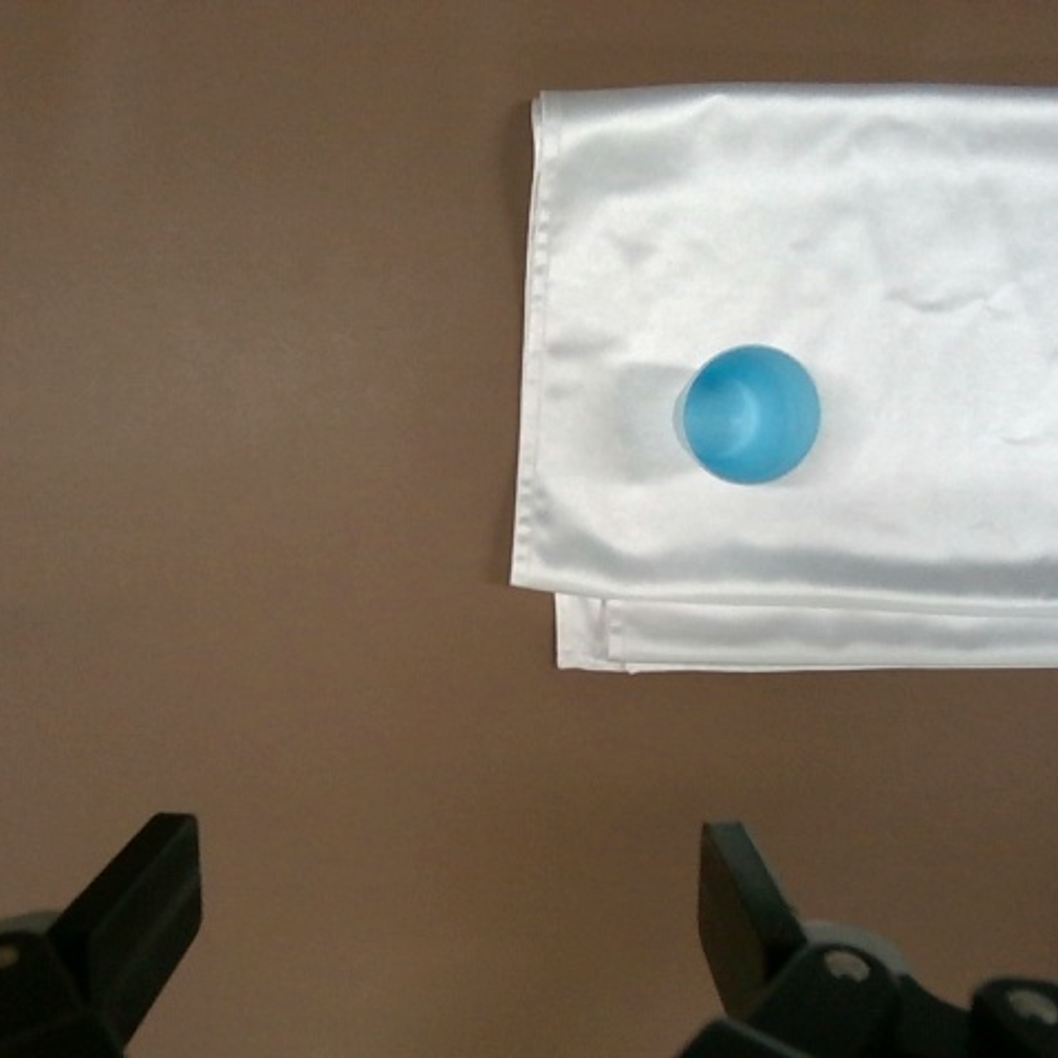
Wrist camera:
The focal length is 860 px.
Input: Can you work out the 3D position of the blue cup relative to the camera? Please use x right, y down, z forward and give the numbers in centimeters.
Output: [12.9, -6.5, 45.2]
